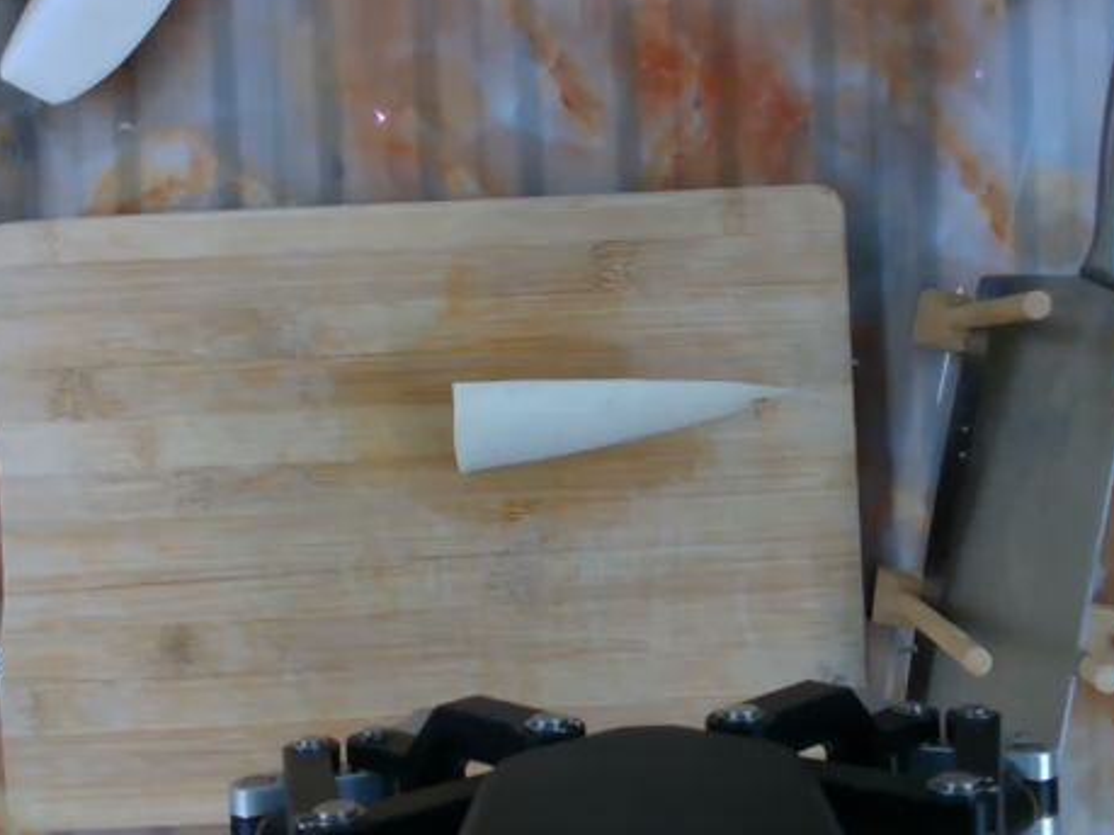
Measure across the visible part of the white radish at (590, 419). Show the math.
Physical size ≈ 11.2 cm
Opposite edges: (454, 429), (744, 408)
Size in the image = sqrt((744 - 454)^2 + (429 - 408)^2) = 291 px
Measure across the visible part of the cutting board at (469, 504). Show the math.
Physical size ≈ 33.0 cm
Opposite edges: (3, 528), (853, 486)
Size in the image = sqrt((853 - 3)^2 + (528 - 486)^2) = 851 px
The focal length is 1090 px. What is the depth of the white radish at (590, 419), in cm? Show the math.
Depth = focal length * physical size / size in the image = 1090 * 11.2 / 291 = 42.0 cm
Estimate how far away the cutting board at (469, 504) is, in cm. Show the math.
Depth = focal length * physical size / size in the image = 1090 * 33.0 / 851 = 42.3 cm
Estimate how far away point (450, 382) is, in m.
0.43
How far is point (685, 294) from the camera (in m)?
0.43
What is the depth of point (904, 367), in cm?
44.9
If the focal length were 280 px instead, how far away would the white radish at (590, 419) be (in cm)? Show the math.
Depth = focal length * physical size / size in the image = 280 * 11.2 / 291 = 10.8 cm
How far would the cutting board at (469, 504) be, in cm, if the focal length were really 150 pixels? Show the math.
Depth = focal length * physical size / size in the image = 150 * 33.0 / 851 = 5.8 cm
